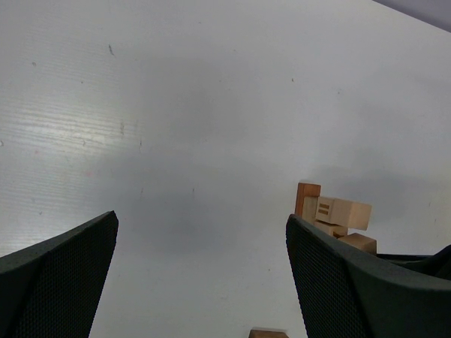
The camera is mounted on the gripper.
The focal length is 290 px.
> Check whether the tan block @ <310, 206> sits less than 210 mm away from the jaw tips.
No.
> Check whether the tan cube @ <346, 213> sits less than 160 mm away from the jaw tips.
No.
